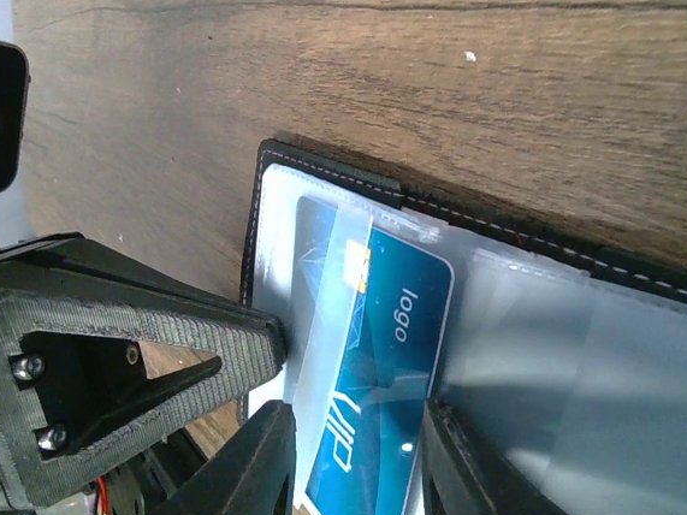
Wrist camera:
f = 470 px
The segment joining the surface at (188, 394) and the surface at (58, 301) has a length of 4.0 cm.
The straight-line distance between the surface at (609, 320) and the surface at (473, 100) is 4.9 cm.
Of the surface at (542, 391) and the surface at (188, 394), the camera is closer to the surface at (542, 391).
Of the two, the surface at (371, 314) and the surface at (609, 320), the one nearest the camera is the surface at (609, 320).
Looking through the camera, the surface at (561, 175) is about 8.2 cm away.
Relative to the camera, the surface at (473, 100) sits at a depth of 9.3 cm.
